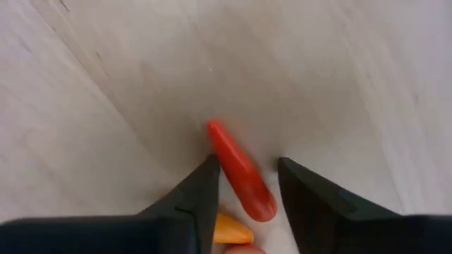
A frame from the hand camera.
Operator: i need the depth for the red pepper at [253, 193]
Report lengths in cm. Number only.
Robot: 10.2
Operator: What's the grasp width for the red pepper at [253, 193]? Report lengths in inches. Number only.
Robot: 0.5
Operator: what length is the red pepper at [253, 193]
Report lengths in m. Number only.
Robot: 0.054
